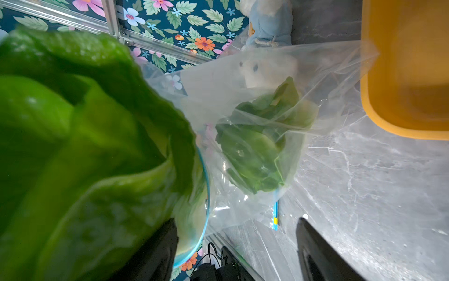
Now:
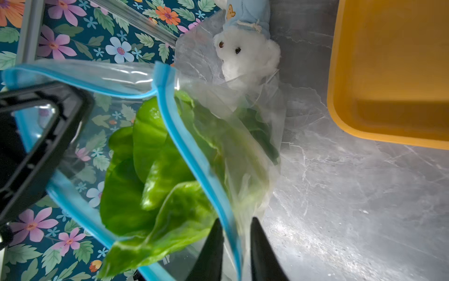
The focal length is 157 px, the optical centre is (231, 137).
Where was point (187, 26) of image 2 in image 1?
[221, 48]
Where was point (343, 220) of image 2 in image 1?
[409, 241]
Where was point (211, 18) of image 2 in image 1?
[240, 35]
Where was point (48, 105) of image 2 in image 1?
moved
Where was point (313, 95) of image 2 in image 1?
[351, 92]
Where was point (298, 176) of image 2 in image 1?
[342, 186]
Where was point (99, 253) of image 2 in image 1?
hidden
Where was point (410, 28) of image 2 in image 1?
out of view
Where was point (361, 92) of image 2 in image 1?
[415, 79]
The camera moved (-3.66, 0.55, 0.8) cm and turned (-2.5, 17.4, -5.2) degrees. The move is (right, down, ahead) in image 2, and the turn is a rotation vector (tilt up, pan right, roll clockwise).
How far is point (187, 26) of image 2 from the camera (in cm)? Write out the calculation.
Match in image 1: (221, 48)
Lens distortion: small, but non-square pixels can throw off triangulation
Depth by eye ≈ 62.2 cm
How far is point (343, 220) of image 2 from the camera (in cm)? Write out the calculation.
Match in image 1: (409, 241)
Lens distortion: small, but non-square pixels can throw off triangulation
Depth by eye ≈ 25.1 cm
